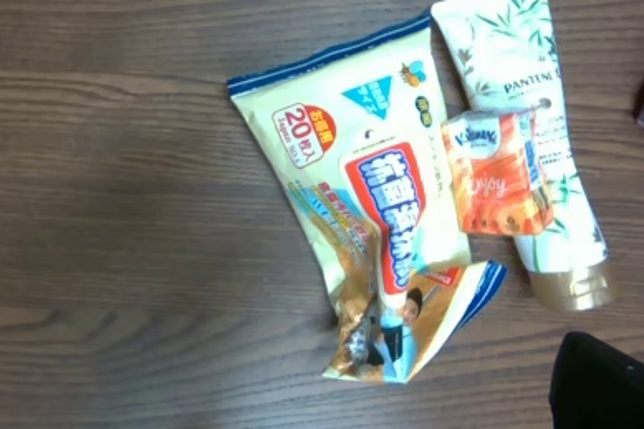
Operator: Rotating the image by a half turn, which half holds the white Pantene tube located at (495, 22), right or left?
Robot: left
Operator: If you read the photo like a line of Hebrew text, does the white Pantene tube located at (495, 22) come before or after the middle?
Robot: before
